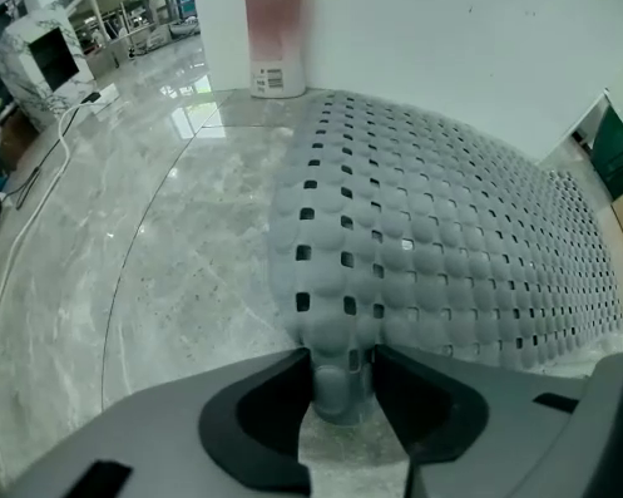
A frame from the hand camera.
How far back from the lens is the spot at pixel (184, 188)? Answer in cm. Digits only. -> 18.8
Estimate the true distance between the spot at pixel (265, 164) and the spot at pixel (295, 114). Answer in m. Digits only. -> 0.110
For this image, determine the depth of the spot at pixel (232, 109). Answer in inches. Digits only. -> 10.1
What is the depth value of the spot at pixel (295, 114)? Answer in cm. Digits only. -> 24.0
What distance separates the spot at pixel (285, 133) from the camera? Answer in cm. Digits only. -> 22.0
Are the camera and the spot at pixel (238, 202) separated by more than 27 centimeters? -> no
